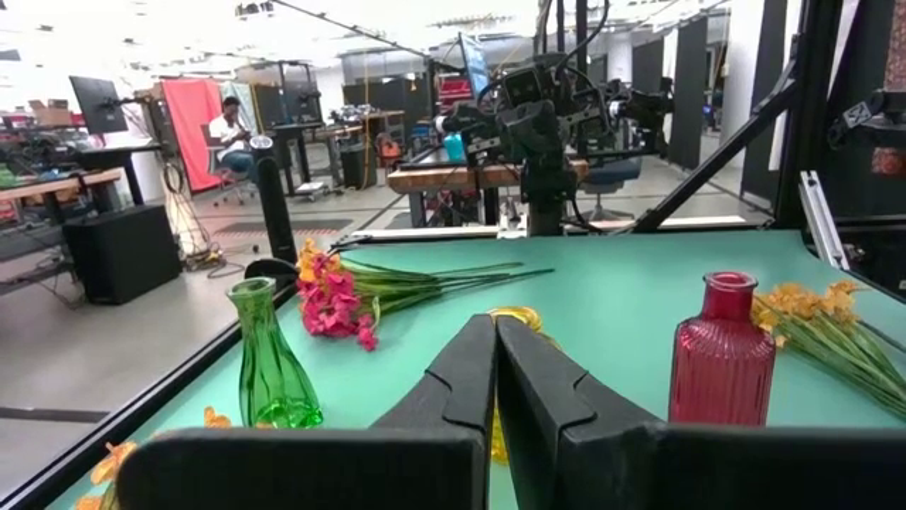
If you cut out the red vase at 722,346 and the green vase at 278,398 and pasted them in a row keeping their left-to-right order, which would be leftmost, the green vase at 278,398 or the red vase at 722,346?
1: the red vase
2: the green vase
Answer: 2
Does a tool sliding straight from the red vase at 722,346 to the green vase at 278,398 move toward the image's right edge?
1: no
2: yes
Answer: 1
